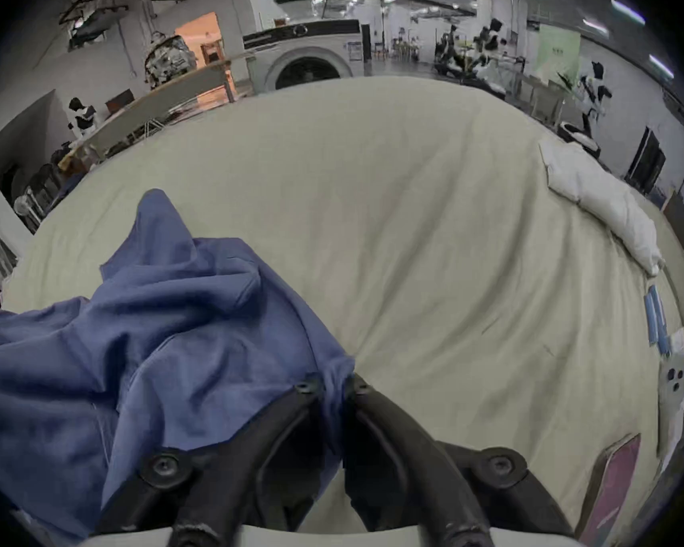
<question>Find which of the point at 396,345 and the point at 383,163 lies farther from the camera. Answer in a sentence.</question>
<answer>It's the point at 383,163.</answer>
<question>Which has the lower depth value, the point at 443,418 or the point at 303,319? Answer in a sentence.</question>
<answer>It looks like the point at 443,418 is nearer.</answer>
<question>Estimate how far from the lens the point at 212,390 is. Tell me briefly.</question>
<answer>0.150m from the camera.</answer>
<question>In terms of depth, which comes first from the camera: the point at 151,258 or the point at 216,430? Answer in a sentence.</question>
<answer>The closer one is the point at 216,430.</answer>
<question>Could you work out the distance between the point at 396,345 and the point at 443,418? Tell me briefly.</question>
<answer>approx 0.050m</answer>
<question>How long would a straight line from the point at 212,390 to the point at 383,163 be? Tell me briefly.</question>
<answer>Estimated: 0.267m.</answer>
